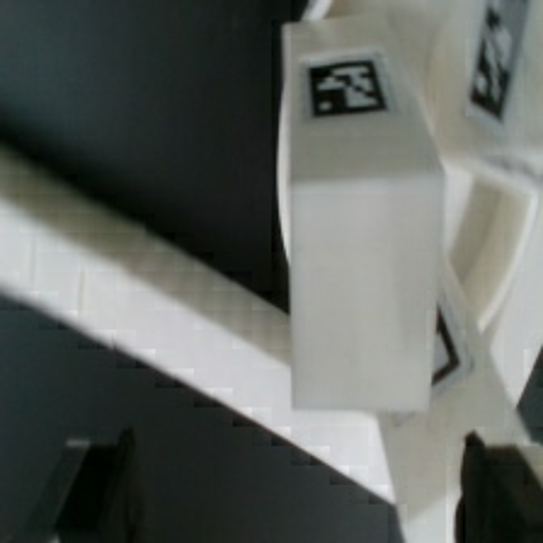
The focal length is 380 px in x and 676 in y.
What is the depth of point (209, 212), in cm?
18.4
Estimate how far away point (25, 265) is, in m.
0.156
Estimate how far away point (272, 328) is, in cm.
17.9
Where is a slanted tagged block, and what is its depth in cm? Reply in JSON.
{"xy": [367, 175], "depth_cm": 8.6}
